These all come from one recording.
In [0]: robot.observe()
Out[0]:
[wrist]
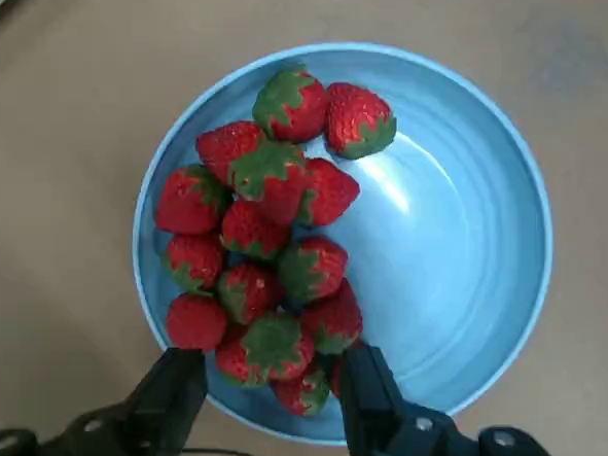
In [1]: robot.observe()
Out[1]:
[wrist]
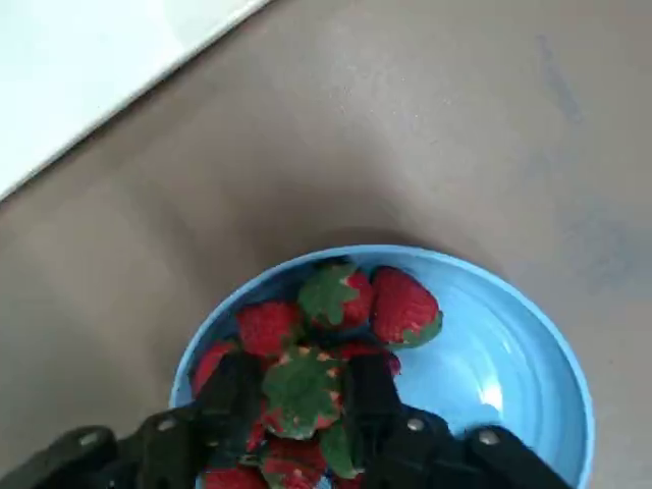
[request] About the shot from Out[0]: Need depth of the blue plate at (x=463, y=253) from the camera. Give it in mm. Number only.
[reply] 208
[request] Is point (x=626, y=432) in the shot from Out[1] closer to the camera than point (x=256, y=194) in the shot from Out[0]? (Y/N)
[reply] N
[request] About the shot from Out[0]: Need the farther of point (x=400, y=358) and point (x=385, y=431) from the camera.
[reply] point (x=400, y=358)
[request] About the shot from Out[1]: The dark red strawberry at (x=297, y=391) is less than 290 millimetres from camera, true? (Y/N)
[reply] Y
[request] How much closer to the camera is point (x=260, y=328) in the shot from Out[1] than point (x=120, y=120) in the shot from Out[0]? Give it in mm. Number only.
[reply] 32
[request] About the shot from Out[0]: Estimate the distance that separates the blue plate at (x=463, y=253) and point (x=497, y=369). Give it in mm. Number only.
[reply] 59
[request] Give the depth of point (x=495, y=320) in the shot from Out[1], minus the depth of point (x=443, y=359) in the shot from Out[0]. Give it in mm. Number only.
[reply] -29
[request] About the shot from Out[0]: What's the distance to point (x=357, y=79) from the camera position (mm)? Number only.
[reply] 184
